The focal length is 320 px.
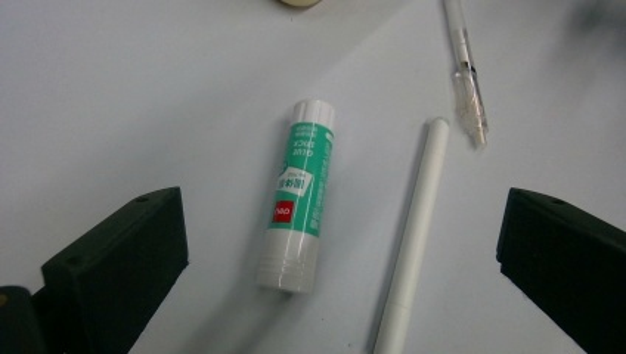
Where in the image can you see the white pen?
[415,233]

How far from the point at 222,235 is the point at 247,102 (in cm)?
8.1

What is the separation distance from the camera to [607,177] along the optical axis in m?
0.235

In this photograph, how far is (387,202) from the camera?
0.628ft

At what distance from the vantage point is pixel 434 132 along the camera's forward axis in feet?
0.664

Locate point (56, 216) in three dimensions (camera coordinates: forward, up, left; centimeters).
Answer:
(15.2, -1.9, 12.3)

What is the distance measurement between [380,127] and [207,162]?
0.109 m

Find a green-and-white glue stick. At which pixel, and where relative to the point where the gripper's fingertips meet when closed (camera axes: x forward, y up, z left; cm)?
(298, 195), offset (4.1, -0.1, 1.6)

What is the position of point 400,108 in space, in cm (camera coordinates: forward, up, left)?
(21.7, 4.7, -5.9)

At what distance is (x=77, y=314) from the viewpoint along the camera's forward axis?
54 mm

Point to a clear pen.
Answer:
(467,70)

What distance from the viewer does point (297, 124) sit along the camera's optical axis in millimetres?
170

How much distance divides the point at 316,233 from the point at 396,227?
5.7 cm

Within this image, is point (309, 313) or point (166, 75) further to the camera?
point (166, 75)

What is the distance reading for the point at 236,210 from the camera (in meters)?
0.171

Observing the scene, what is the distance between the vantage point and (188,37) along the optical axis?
200mm

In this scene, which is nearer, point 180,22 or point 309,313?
point 309,313

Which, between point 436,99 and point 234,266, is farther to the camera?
point 436,99

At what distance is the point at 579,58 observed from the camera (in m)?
0.276

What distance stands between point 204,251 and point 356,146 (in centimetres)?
10.7
